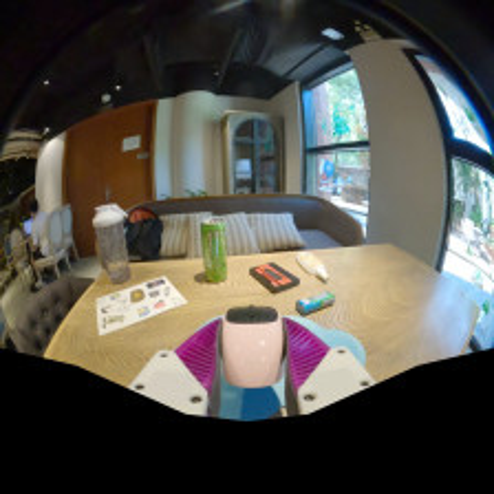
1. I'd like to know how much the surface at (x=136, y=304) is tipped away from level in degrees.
1°
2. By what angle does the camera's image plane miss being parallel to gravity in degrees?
21°
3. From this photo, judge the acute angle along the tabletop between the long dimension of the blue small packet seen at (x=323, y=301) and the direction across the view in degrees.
17°
